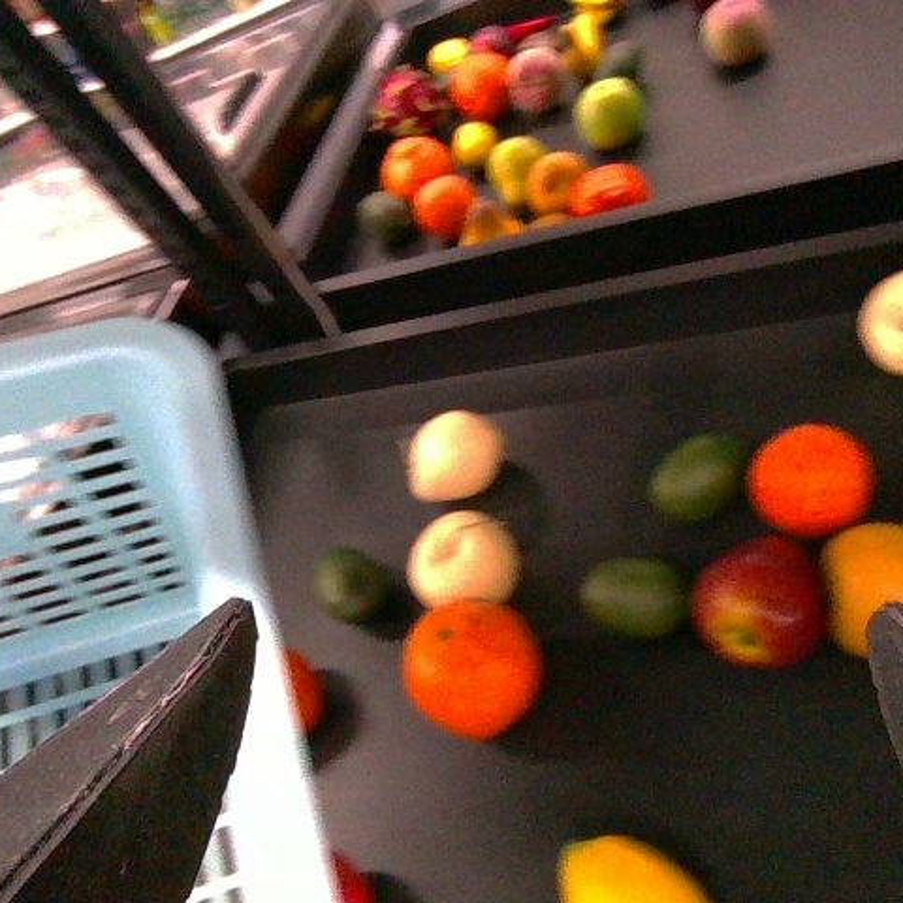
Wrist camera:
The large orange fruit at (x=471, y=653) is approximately 9.7 centimeters in width.
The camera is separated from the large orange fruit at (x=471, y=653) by 50.3 centimeters.
